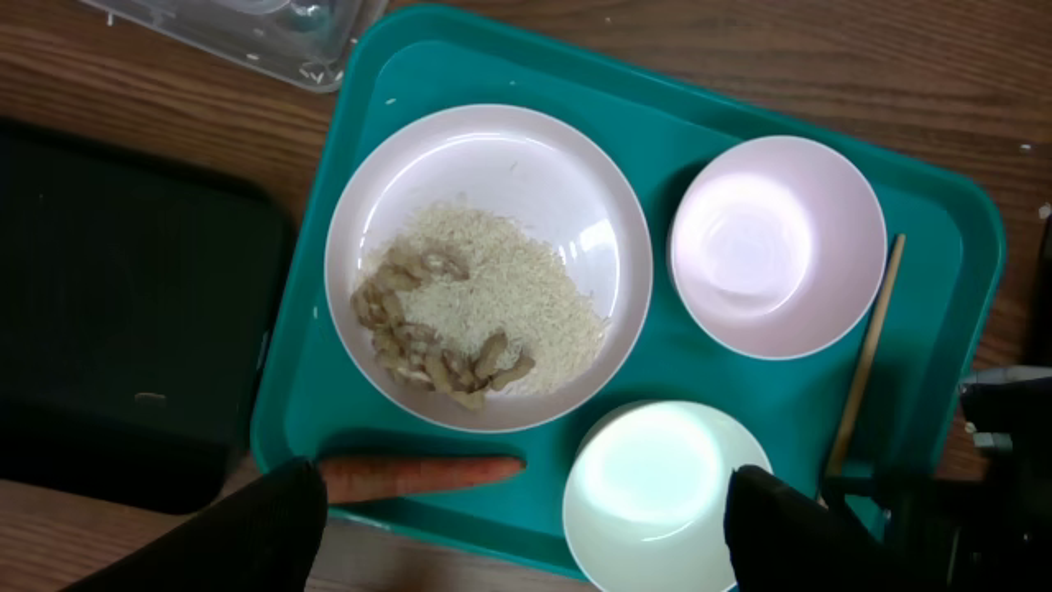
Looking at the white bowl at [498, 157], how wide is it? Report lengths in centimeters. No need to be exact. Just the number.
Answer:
19
